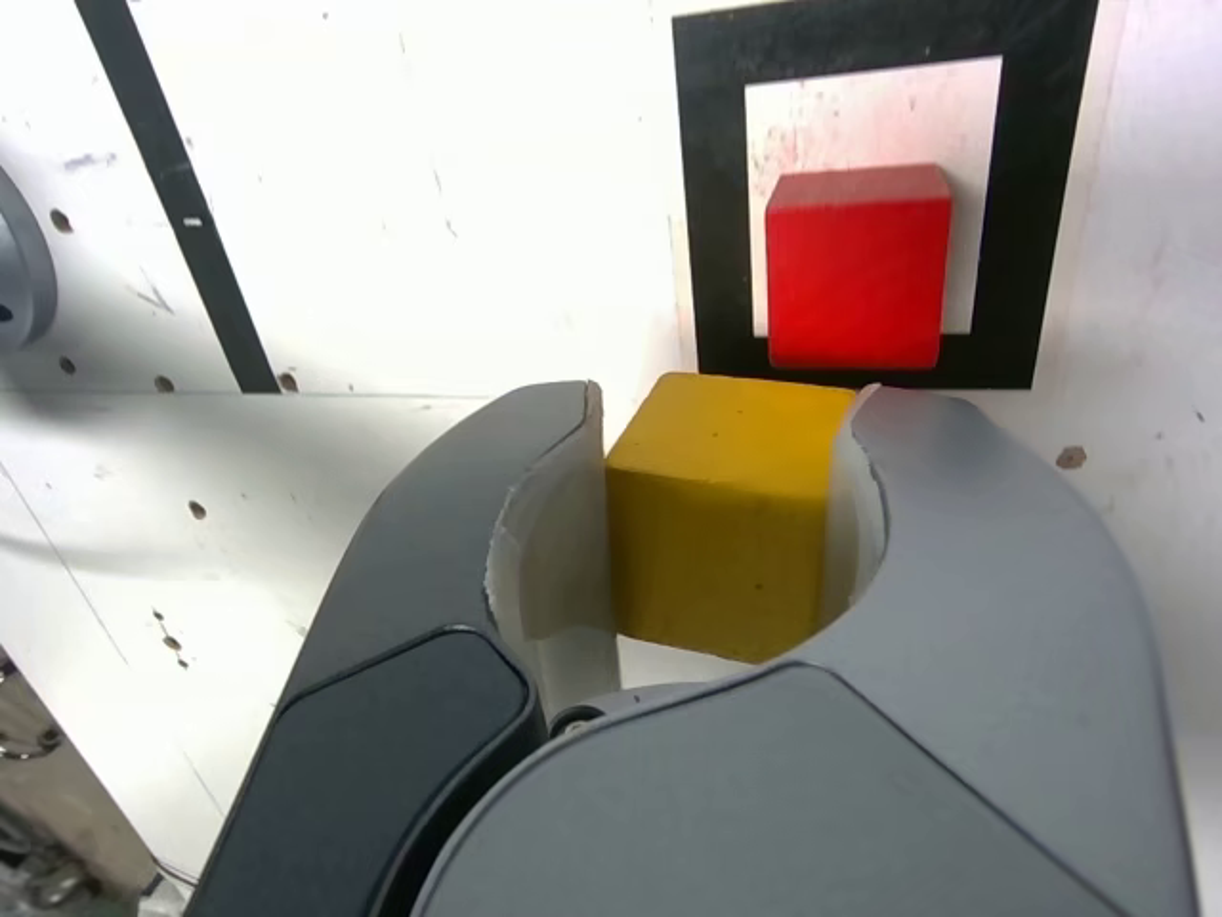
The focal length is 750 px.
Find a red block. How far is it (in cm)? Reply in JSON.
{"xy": [860, 237], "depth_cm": 17.3}
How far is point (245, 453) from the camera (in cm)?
32.2
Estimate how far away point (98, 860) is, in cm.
255.9
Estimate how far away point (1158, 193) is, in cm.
18.3
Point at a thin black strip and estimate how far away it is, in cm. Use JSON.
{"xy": [142, 86], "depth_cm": 24.4}
